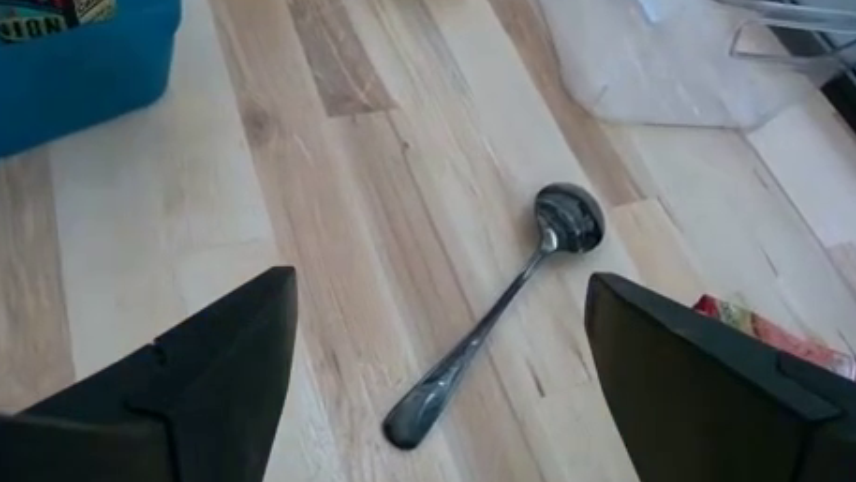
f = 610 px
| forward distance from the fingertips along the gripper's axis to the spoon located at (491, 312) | 145 millimeters |
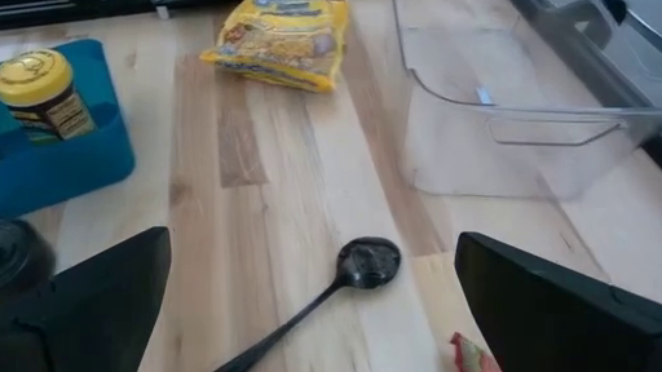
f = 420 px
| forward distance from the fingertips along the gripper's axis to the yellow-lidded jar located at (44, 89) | 184 millimeters |
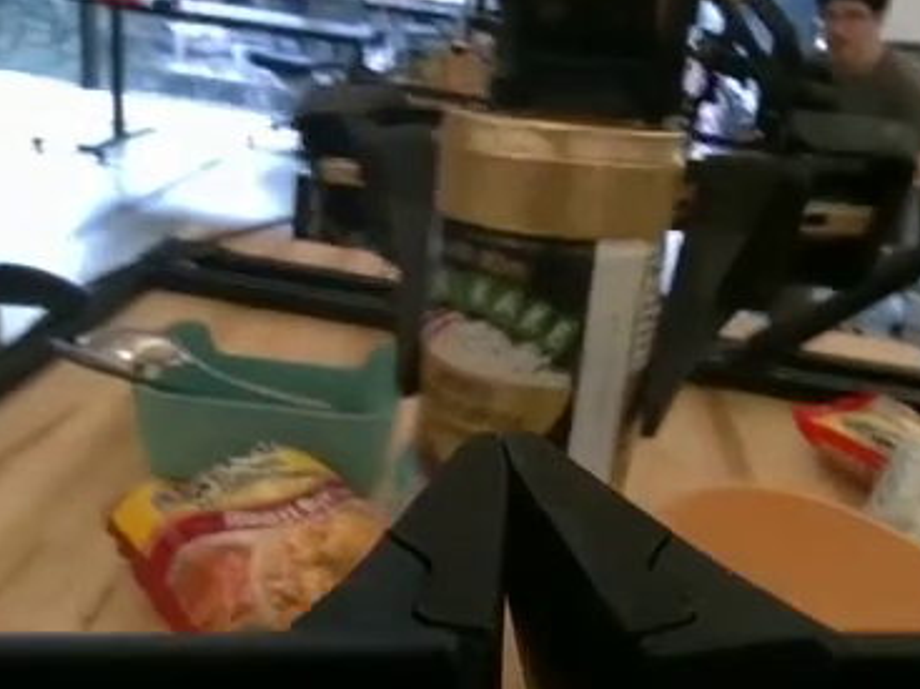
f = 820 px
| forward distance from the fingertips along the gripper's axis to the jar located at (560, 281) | 79 millimeters |
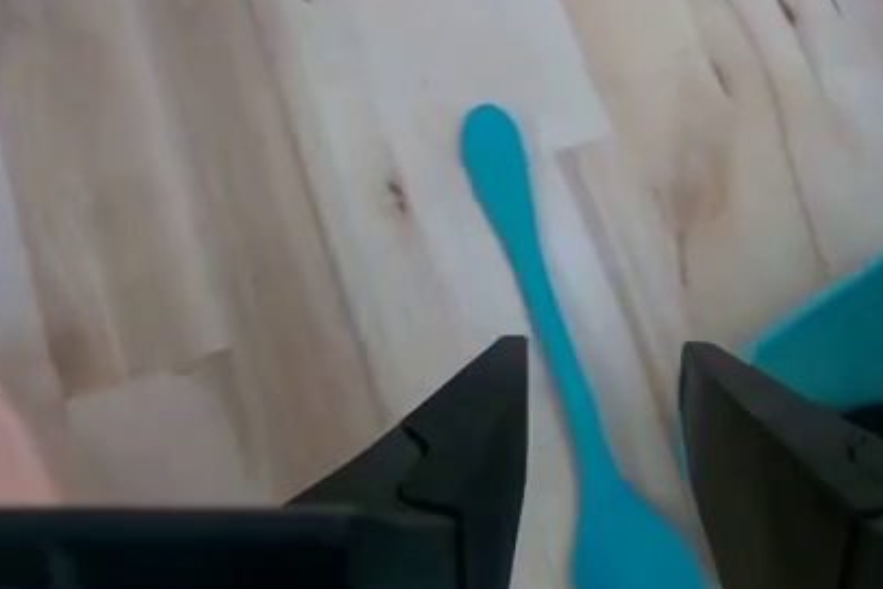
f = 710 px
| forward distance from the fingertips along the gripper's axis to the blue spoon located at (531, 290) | 103 millimeters |
